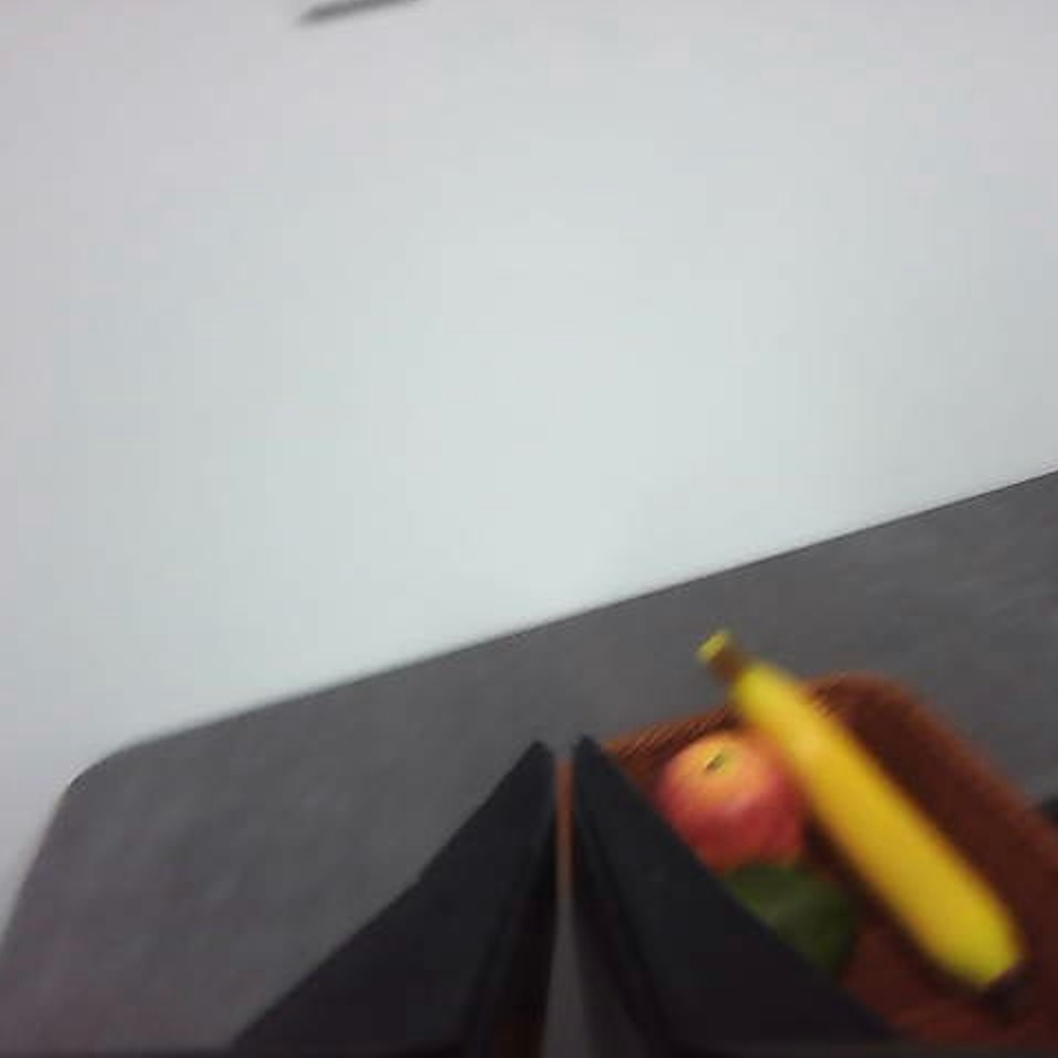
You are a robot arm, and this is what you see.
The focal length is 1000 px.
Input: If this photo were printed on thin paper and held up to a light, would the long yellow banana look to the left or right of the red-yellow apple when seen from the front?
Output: Right.
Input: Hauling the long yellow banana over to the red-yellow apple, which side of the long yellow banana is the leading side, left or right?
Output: Left.
